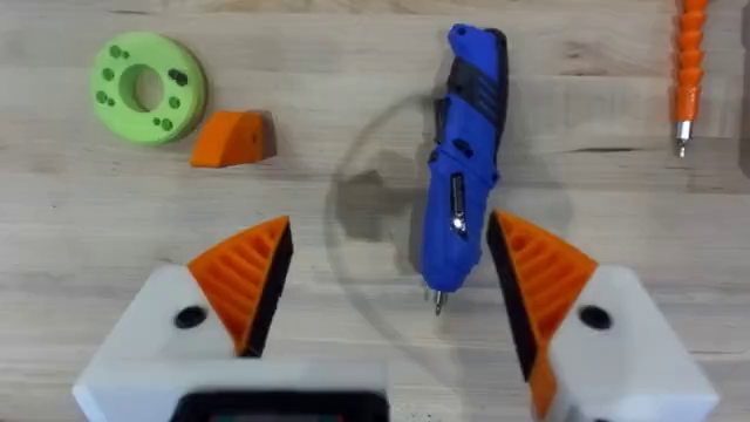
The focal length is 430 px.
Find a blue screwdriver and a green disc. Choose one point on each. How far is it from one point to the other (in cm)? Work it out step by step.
Blue screwdriver: at (470, 110), depth ≈ 31.6 cm
Green disc: at (136, 52), depth ≈ 34.0 cm
Offset across the image ≈ 26.5 cm
Depth offset = 34.0 - 31.6 = 2.4 cm
Total distance = sqrt(offset across the image^2 + depth offset^2) = sqrt(26.5^2 + 2.4^2) = 26.6 cm
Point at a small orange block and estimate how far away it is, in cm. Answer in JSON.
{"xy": [230, 138], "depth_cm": 29.5}
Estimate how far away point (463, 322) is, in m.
0.38
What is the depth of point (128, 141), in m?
0.37
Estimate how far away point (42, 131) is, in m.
0.38
